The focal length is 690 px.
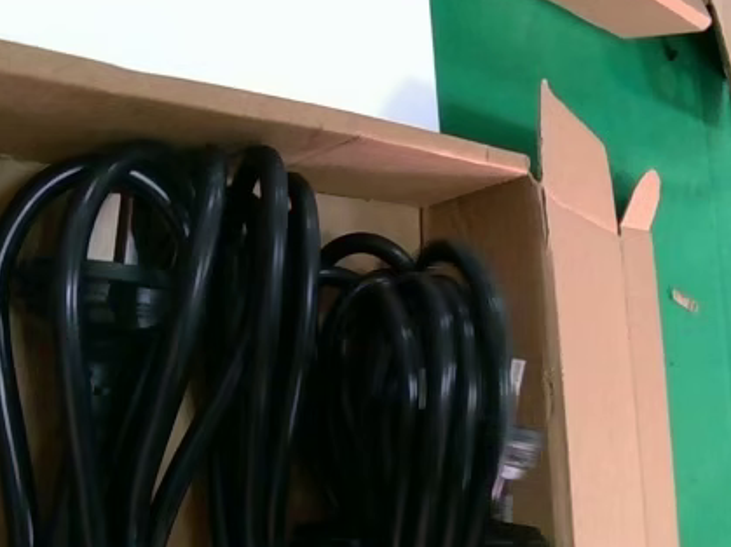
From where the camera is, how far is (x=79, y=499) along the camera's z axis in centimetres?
15.3

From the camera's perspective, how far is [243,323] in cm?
15.8

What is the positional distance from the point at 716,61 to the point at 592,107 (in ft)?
0.667

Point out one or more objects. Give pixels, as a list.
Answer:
- coiled black cords (236, 411)

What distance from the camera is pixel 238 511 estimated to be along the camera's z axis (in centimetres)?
15.7

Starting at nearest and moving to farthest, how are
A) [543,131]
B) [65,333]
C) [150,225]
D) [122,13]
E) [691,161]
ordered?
[65,333]
[150,225]
[122,13]
[543,131]
[691,161]

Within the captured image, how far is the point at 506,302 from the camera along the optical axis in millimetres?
237

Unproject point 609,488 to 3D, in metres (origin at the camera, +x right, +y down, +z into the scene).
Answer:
(0.124, 0.109, 0.344)

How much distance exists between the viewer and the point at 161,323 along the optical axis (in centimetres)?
15.8

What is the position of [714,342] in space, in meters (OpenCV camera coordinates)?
(0.243, 0.048, 0.471)

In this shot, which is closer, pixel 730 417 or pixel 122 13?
pixel 122 13

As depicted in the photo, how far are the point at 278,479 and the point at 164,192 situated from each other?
73 millimetres

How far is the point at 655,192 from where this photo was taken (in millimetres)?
406

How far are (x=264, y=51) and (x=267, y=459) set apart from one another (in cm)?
13.4

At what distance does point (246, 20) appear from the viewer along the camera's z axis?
220mm

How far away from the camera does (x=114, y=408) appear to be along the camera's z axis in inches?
6.43

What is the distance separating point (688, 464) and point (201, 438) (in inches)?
14.46

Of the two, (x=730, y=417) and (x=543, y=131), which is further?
(x=730, y=417)
